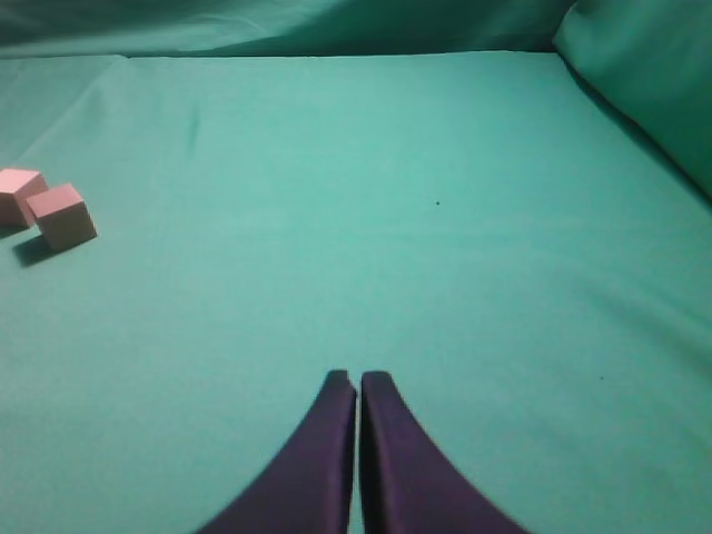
Prompt: How far away does pixel (602,187) sit from the point where this was shot? Reply in plain English.
Response: 0.412 meters or so.

Prompt: What's the distance from my viewpoint to pixel (395,145)? Reply in plain English.
Response: I'd estimate 0.467 meters.

Prompt: Depth to pixel (31,359), please. Reply in plain English.
Response: 0.290 meters from the camera.

Prompt: How far is pixel (213,434) located from pixel (602,187)? Reply in plain English.
Response: About 0.324 meters.

Prompt: What's the camera's distance to pixel (645,73)? Reply in plain English.
Response: That's 0.465 meters.

